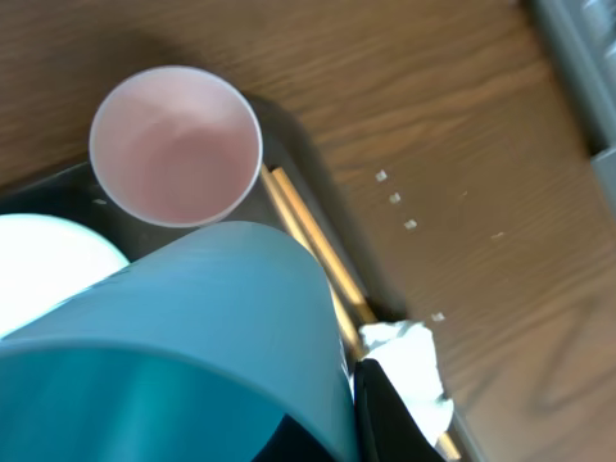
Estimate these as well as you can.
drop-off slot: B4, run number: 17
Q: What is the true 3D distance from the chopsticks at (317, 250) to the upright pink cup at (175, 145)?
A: 114 millimetres
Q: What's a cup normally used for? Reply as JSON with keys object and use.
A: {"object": "cup", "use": "holding drinks"}
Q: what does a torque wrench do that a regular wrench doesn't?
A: It lets you tighten a fastener to a specific torque.
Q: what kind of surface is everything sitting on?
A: A brown wood-grain surface, with a dark tray on it holding some of the items.
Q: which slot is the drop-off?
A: B4
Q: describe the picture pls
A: A close-up wrist-camera view of a blue object right by the black gripper, with a pink cup, a white item, wooden sticks and a crumpled white piece around a dark tray.
